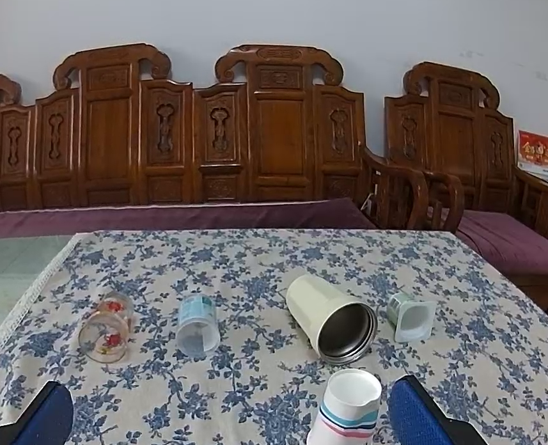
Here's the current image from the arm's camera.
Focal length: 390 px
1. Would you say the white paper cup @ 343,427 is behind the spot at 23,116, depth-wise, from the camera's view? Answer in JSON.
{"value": false}
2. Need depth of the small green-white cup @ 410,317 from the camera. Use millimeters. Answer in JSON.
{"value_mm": 544}
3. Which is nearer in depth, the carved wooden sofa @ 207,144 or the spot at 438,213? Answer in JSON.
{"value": "spot at 438,213"}
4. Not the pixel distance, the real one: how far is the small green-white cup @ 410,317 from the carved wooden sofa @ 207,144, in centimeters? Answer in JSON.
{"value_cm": 120.3}
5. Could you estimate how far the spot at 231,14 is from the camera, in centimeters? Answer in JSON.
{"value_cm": 149.1}
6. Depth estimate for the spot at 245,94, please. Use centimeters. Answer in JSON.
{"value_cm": 155.3}
